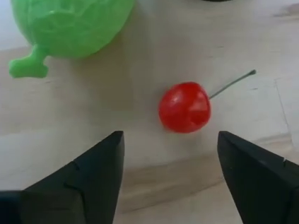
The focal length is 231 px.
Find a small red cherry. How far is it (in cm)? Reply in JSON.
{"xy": [184, 107], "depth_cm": 10.7}
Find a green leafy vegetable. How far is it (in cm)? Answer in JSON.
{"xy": [73, 10], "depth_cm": 8.7}
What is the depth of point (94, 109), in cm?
12.2
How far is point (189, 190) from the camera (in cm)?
12.1
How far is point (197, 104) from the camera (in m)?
0.11
